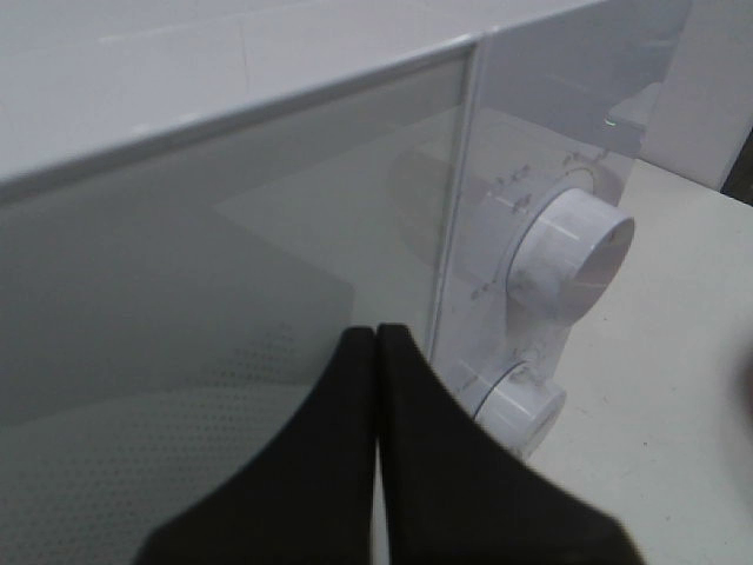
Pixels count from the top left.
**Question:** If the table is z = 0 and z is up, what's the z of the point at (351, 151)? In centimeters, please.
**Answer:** 23.2 cm

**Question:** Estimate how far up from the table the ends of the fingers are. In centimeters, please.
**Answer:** 18.0 cm

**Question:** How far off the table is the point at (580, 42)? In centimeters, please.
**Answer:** 23.8 cm

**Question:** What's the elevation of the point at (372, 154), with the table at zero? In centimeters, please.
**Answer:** 23.0 cm

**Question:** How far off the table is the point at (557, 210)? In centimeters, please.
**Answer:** 19.5 cm

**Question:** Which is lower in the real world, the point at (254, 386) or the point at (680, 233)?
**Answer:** The point at (680, 233)

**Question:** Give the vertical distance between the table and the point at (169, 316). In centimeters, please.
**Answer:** 21.6 cm

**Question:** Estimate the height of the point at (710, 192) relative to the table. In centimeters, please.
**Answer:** 0.0 cm

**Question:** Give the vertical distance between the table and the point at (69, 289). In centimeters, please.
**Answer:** 22.7 cm

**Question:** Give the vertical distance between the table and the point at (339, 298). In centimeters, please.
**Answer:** 20.0 cm

